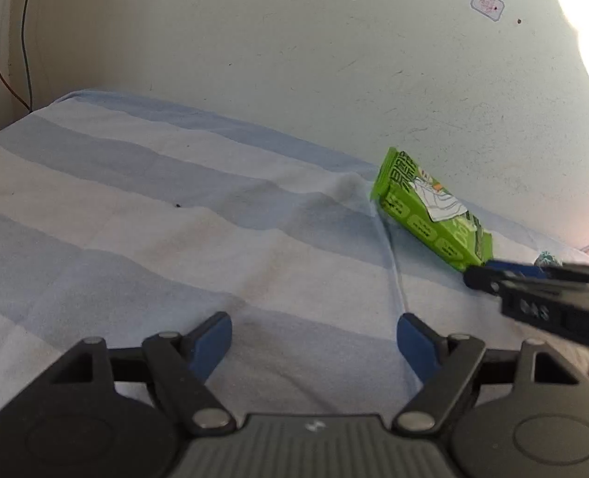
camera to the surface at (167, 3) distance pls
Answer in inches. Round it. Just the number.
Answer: 11
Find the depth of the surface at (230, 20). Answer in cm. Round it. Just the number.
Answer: 30
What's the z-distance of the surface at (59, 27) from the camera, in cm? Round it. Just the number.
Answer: 29
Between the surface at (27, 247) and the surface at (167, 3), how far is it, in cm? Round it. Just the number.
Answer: 28
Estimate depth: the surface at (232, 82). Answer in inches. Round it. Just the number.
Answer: 13
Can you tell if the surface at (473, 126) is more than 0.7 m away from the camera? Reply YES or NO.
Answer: NO
